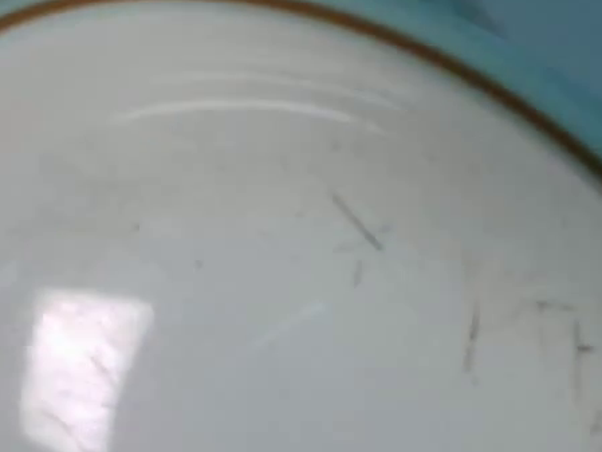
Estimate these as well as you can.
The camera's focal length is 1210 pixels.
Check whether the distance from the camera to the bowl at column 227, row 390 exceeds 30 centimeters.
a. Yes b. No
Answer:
b
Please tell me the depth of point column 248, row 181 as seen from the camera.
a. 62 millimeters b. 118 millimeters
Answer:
b
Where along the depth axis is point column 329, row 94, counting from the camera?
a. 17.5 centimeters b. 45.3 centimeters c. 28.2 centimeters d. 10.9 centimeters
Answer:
d
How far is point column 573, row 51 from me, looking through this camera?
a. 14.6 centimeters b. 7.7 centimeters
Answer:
a
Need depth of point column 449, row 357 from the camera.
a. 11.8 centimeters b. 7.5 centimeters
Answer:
a
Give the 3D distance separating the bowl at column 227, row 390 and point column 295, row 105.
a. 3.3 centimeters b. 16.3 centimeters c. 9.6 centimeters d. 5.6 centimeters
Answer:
a
